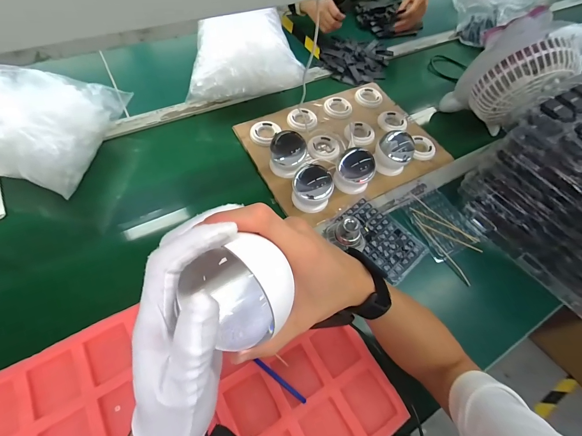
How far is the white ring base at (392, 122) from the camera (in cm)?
73.0
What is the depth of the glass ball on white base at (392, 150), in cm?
61.7
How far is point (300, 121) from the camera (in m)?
0.694
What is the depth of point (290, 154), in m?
0.569
